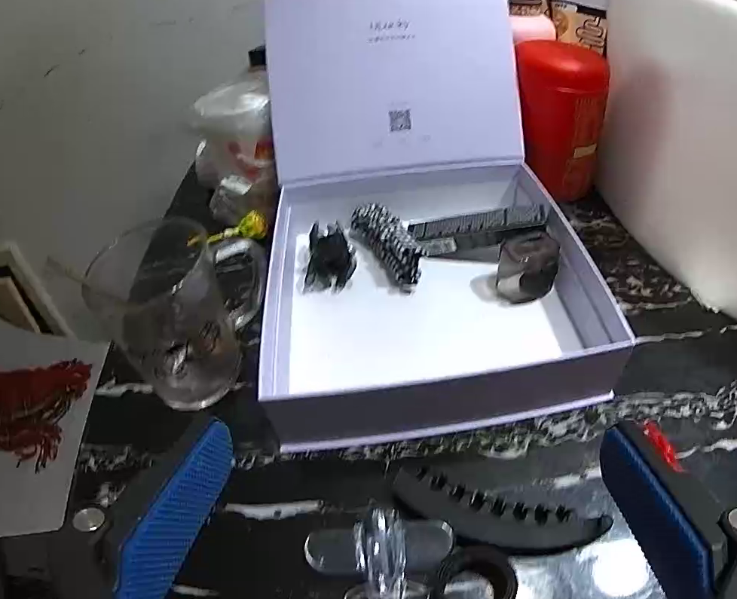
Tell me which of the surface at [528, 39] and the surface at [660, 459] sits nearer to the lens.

surface at [660, 459]

